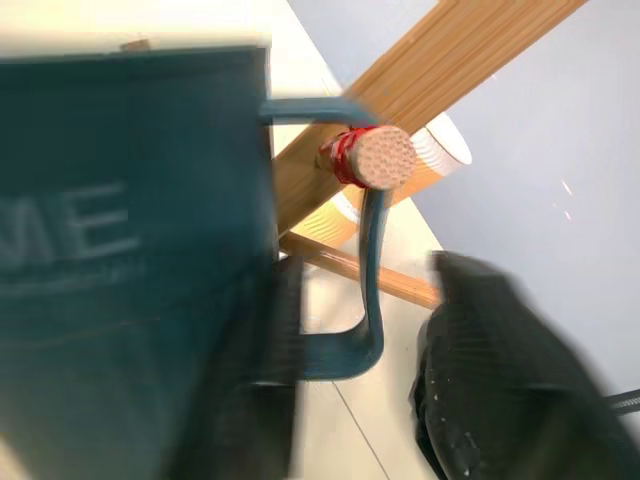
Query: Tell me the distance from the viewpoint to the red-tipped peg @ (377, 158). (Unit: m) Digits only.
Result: 0.078
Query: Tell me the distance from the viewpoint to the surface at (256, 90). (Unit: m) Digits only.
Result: 0.078
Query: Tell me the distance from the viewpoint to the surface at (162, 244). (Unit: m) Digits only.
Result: 0.069
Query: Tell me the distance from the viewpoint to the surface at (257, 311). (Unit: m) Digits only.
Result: 0.073
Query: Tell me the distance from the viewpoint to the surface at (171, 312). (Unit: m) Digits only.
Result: 0.076
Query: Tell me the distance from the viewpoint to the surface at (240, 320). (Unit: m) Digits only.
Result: 0.072
